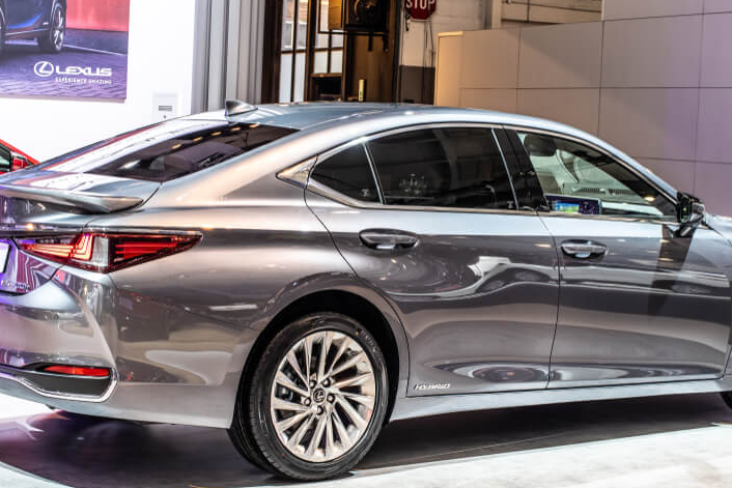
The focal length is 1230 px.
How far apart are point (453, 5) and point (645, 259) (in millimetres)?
15534

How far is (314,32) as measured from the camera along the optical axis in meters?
25.2

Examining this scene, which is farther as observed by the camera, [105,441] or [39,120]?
[39,120]

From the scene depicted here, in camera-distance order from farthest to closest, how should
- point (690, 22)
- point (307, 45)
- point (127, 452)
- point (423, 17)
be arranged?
1. point (307, 45)
2. point (423, 17)
3. point (690, 22)
4. point (127, 452)

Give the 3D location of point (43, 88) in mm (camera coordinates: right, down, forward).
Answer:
(-2420, -1166, 9259)

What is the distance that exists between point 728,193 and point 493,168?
10355mm

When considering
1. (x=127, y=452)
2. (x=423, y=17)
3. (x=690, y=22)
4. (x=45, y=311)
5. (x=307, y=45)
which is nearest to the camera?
(x=45, y=311)

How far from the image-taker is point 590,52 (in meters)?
17.0

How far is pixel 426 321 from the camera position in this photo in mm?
4695

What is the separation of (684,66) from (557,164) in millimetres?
10677

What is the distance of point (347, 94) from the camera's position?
73.0ft

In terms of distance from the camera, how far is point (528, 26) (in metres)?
20.3

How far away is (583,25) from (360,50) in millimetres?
5553

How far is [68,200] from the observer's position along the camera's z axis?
4.16 m

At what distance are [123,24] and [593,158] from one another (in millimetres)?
5035

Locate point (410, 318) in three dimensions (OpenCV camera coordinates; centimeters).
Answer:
(17, 28, 465)

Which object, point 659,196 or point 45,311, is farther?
point 659,196

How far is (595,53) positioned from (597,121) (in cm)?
94

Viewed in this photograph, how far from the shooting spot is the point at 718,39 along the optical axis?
48.7 ft

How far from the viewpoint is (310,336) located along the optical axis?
4423 millimetres

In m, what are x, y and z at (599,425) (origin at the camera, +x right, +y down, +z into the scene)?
(1.12, 0.87, 5.90)

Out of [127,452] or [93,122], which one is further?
[93,122]

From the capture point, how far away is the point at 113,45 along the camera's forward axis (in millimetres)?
9424
